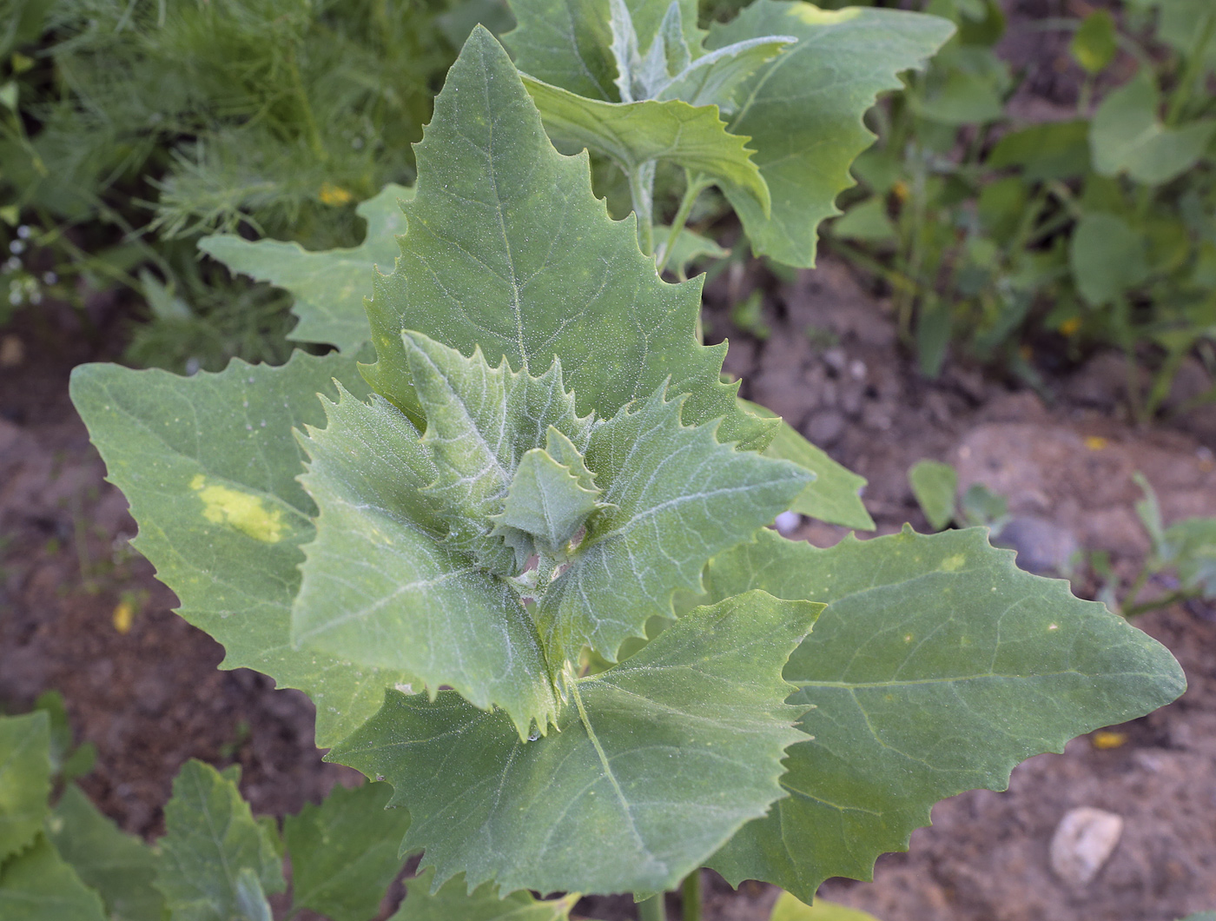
distance camera the gray rock at (1039,544)
1) 29.8 in 2) 7.7 in 3) 58.6 in 4) 15.2 in
Answer:
4)
